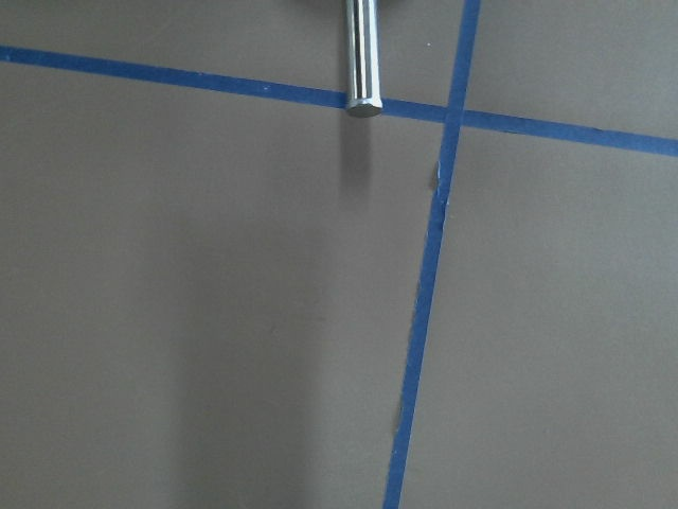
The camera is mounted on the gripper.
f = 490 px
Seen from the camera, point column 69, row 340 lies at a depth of 32.2 centimeters.
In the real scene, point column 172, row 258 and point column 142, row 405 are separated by 9.9 centimeters, point to point.
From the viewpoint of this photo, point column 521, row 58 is 30.3 centimeters away.
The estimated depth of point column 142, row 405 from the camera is 32.2 centimeters.
